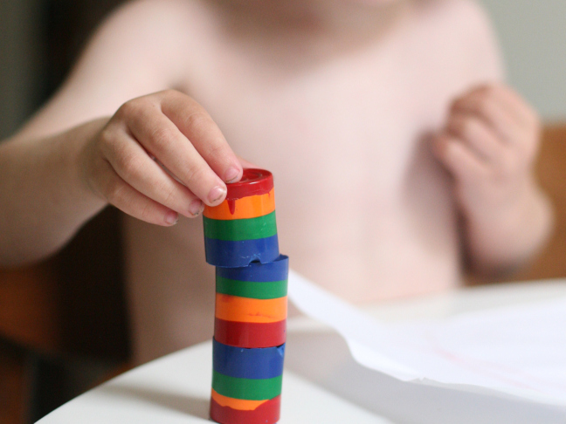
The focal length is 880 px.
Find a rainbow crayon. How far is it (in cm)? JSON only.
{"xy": [243, 223], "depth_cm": 33.1}
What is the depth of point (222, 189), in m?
0.328
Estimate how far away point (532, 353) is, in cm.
42.3
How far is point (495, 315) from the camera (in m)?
0.475
